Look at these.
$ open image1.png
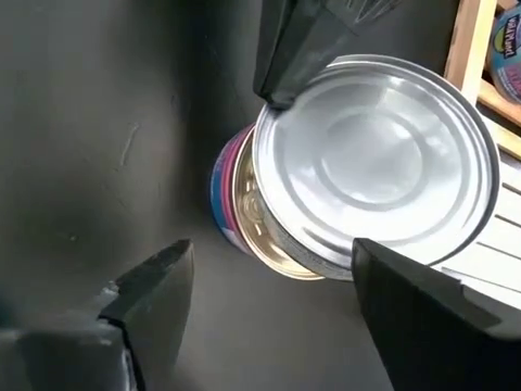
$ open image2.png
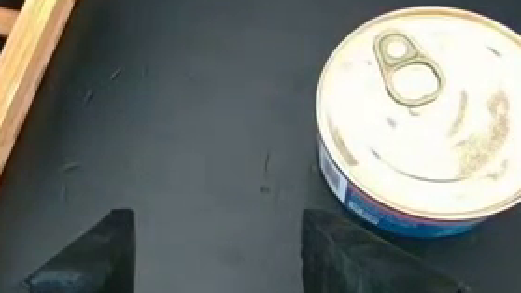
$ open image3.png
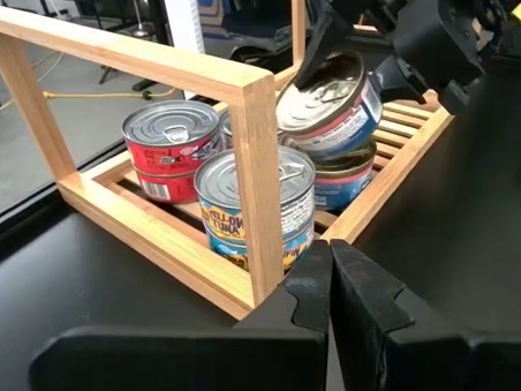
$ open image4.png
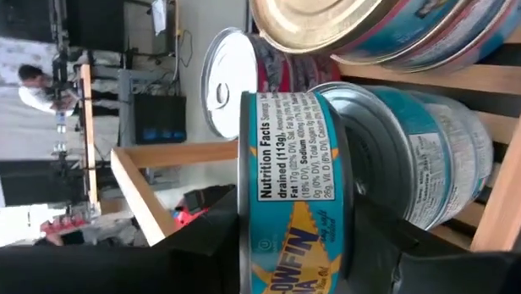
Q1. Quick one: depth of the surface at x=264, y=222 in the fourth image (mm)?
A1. It's about 78 millimetres away.

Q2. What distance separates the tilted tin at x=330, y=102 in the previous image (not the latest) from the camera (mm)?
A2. Close to 288 millimetres.

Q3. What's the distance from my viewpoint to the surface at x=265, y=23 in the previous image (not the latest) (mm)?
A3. Depth: 2399 millimetres.

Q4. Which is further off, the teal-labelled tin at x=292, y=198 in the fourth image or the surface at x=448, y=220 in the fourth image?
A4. The surface at x=448, y=220 in the fourth image is further away.

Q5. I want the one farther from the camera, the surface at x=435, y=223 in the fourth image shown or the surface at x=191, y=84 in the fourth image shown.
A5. That's the surface at x=191, y=84 in the fourth image shown.

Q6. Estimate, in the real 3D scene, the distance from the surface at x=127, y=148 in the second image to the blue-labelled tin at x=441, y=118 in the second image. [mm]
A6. Roughly 135 millimetres in a straight line.

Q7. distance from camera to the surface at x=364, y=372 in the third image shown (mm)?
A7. 59 millimetres or so.

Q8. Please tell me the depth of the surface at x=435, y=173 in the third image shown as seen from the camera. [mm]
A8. Approximately 366 millimetres.

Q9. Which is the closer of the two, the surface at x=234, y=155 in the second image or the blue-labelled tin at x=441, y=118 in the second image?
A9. Looks like the blue-labelled tin at x=441, y=118 in the second image.

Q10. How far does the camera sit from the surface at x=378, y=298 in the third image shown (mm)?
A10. Maybe 69 millimetres.

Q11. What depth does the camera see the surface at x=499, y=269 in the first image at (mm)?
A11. It's 301 millimetres away.

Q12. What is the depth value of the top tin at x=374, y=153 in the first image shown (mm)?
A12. Somewhere near 133 millimetres.

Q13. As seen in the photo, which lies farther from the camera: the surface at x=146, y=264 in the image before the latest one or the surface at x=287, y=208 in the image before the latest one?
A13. The farther one is the surface at x=146, y=264 in the image before the latest one.

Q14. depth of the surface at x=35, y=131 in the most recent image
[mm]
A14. It's about 2793 millimetres away.

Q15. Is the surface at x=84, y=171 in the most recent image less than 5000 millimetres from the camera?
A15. Yes

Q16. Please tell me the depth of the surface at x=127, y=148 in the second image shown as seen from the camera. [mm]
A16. Close to 277 millimetres.

